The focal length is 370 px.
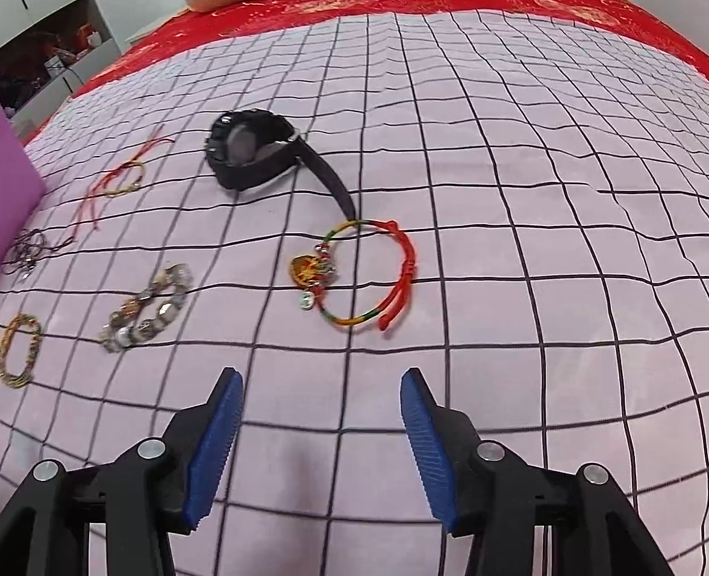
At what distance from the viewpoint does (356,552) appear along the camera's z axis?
0.12m

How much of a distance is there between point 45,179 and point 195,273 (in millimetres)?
365

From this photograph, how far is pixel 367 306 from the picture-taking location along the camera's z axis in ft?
0.62

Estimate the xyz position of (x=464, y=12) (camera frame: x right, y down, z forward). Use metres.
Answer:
(0.201, -0.471, 0.487)

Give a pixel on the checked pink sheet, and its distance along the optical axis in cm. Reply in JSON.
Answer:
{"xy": [529, 256], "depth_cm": 19.2}

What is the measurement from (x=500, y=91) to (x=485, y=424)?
297mm

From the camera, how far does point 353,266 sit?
0.676 feet

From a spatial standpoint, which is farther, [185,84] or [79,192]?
[185,84]

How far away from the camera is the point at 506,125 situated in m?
0.26

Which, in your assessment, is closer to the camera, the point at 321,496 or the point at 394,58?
the point at 321,496

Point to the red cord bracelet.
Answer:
[367, 275]

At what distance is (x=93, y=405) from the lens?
0.17 metres

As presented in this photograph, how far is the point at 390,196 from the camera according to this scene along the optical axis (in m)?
0.23

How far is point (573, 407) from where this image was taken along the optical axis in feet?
0.48

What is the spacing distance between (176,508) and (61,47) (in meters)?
2.76

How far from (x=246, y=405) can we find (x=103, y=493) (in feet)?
0.35

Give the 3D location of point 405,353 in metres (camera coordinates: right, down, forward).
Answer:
(0.024, 0.030, 0.171)

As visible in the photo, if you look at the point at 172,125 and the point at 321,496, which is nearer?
the point at 321,496

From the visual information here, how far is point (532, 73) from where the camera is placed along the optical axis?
330 millimetres
